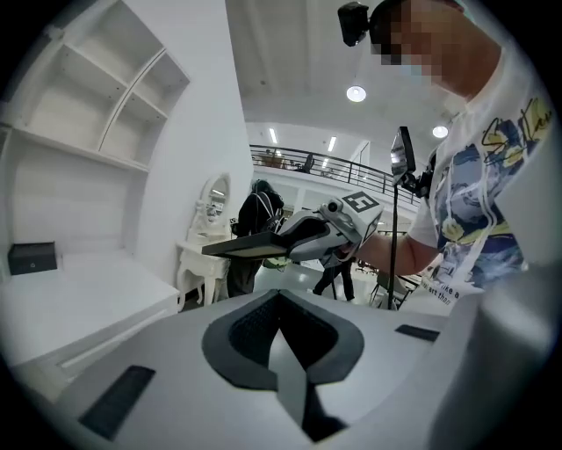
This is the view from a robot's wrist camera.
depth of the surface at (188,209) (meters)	1.1
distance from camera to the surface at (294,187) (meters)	4.3
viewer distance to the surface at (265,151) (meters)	4.4
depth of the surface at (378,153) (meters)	4.2
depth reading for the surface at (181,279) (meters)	1.0
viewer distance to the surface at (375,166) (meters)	4.4
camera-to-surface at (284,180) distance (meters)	4.3
